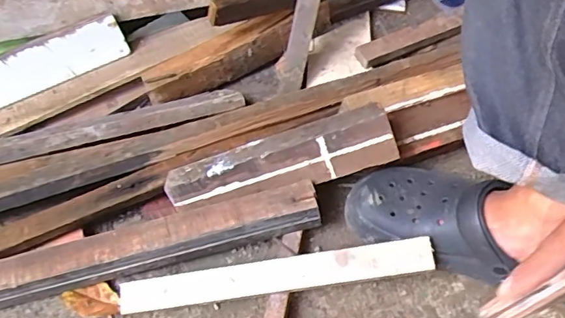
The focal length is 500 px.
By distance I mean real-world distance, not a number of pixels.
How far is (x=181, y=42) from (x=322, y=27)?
214 mm

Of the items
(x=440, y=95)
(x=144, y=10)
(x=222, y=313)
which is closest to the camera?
(x=222, y=313)

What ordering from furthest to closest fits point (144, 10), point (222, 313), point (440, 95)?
point (144, 10)
point (440, 95)
point (222, 313)

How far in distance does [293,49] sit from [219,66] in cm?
10.9

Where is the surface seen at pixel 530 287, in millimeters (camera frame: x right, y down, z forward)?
(158, 82, 319)

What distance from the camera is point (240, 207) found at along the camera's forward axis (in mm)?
570

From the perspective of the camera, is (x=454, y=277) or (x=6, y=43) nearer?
(x=454, y=277)

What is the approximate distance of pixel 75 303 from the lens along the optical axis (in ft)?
1.949

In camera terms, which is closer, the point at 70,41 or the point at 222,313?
the point at 222,313

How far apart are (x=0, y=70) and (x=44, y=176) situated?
0.558 feet

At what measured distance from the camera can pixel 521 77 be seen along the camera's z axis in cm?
46.8

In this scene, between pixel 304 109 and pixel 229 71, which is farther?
pixel 229 71

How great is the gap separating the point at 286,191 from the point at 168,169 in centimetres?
16.5

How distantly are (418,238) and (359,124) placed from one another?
0.138m

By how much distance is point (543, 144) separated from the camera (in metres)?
0.473

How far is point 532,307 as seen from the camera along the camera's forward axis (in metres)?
0.324

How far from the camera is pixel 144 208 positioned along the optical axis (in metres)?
0.652

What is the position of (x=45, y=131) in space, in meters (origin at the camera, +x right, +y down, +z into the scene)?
(-0.320, -0.036, 0.678)

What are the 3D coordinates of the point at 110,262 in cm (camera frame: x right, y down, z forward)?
(-19.1, 11.5, 56.1)

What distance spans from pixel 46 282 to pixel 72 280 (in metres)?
0.027

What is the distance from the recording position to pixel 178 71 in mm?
696

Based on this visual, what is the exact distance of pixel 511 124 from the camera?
48.6 cm

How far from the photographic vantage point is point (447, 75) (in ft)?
2.163
